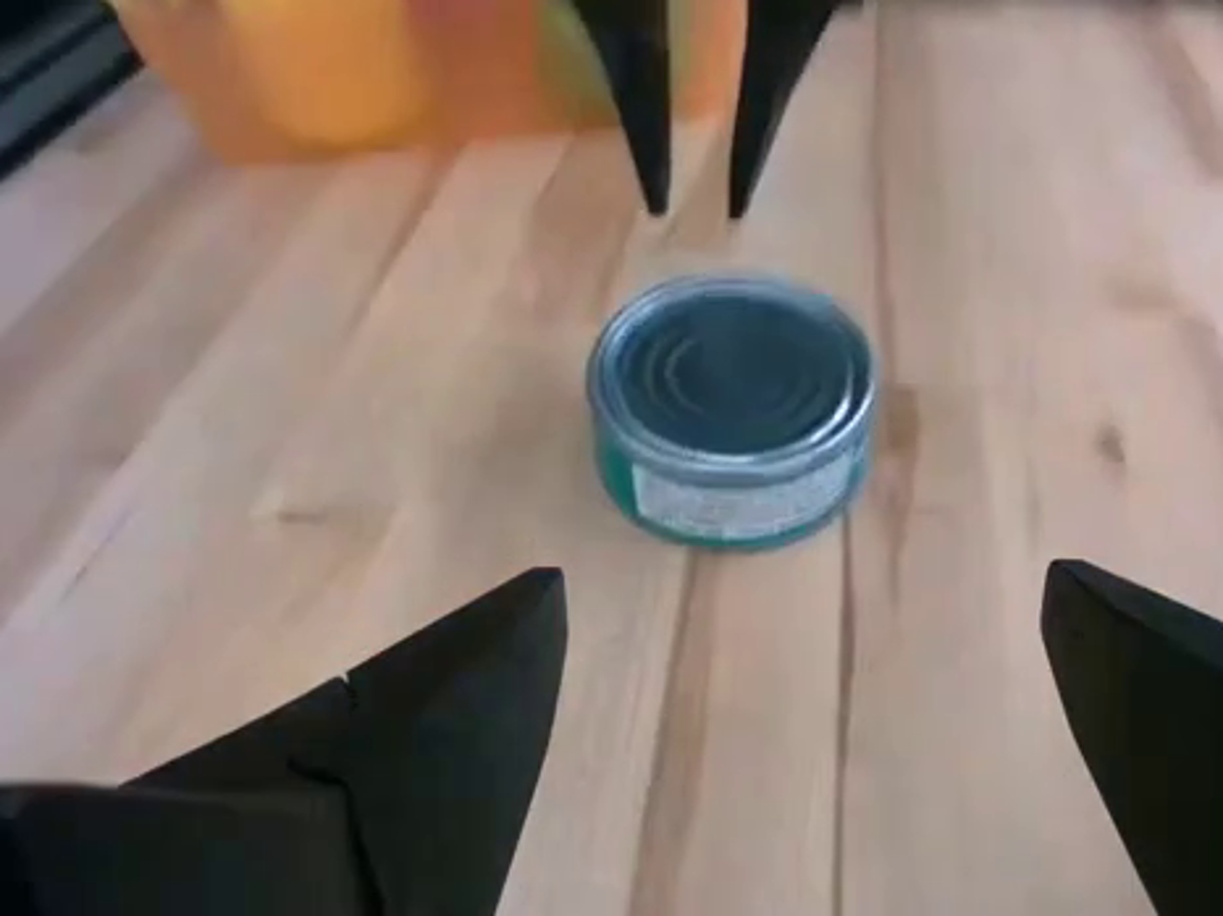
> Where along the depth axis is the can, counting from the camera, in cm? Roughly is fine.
24
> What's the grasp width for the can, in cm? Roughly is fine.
8
